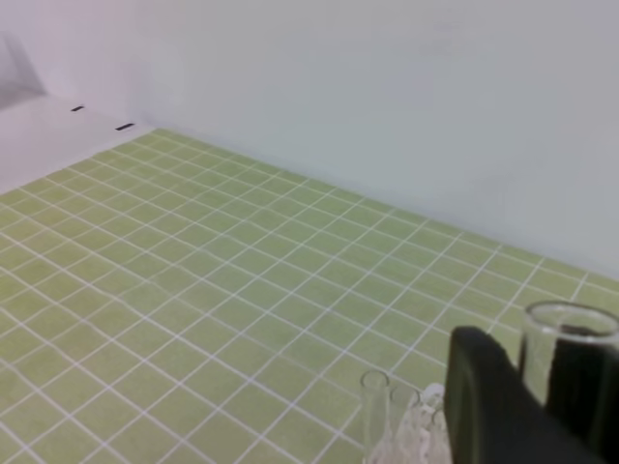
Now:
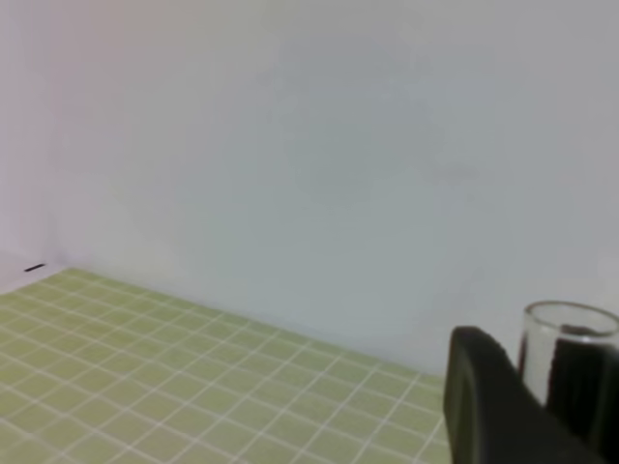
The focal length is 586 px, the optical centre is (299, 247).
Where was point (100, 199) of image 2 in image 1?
[188, 60]
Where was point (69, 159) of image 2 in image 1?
[157, 17]
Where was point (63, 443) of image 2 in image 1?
[175, 288]
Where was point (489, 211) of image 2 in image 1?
[598, 84]
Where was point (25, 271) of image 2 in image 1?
[117, 129]
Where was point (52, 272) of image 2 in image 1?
[143, 132]
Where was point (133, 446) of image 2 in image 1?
[237, 294]
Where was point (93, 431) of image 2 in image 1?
[200, 279]
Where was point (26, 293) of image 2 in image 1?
[122, 152]
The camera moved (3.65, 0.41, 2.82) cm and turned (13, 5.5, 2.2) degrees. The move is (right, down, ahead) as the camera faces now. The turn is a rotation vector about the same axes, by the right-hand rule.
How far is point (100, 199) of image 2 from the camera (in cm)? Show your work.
Same point in image 1: (188, 60)
Lens distortion: small
With the camera's turn undone = (188, 60) rotated by (-13, -5.5, -2.2) degrees = (130, 202)
Disparity in x = 130 - 100 = 30 px
Pixels from centre = 130 - 299 = -169 px
Depth = (focal length * move right - pixels from centre * move ahead) / disparity = (586 * 3.65 - (-169) * 2.82) / 30 = (2138.9 - (-476.58)) / 30 = 2615.48 / 30 = 87.2 cm
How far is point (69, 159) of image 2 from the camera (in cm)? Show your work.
Same point in image 1: (157, 17)
Lens distortion: small
With the camera's turn undone = (157, 17) rotated by (-13, -5.5, -2.2) degrees = (100, 162)
Disparity in x = 100 - 69 = 31 px
Pixels from centre = 100 - 299 = -199 px
Depth = (focal length * move right - pixels from centre * move ahead) / disparity = (586 * 3.65 - (-199) * 2.82) / 31 = (2138.9 - (-561.18)) / 31 = 2700.08 / 31 = 87.1 cm
